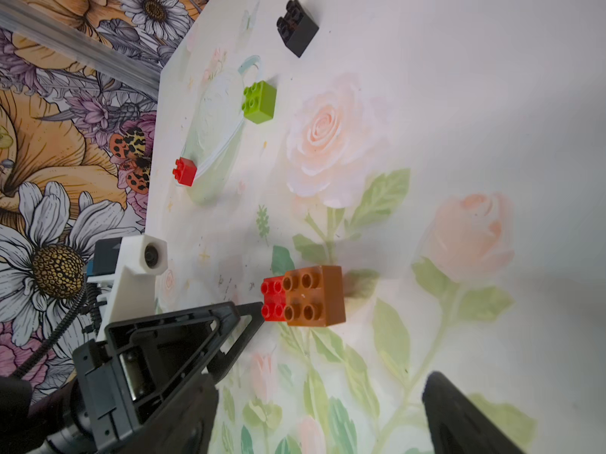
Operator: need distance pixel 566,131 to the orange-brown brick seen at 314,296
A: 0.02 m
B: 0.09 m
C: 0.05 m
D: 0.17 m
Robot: D
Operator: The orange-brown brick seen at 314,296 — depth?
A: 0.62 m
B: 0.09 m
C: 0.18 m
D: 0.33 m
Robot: C
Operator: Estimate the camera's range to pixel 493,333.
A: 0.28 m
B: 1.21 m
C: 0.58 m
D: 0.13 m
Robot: D
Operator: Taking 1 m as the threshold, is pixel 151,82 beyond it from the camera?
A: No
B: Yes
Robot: A
